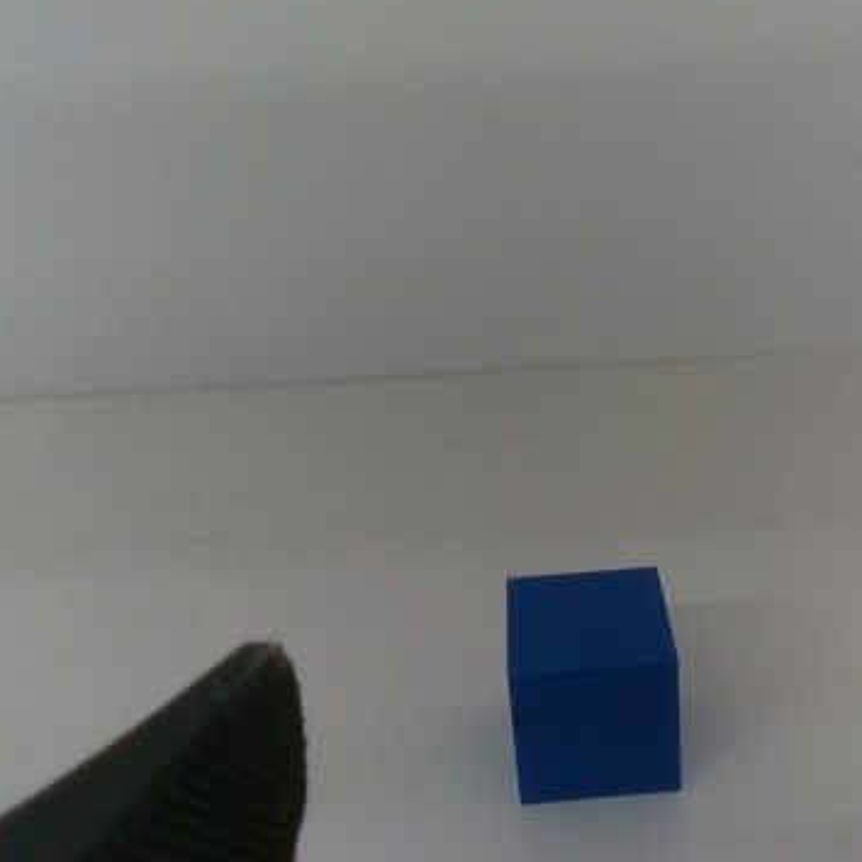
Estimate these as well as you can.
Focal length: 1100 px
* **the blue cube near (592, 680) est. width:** 4.9 centimeters
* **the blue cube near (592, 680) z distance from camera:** 31.4 centimeters
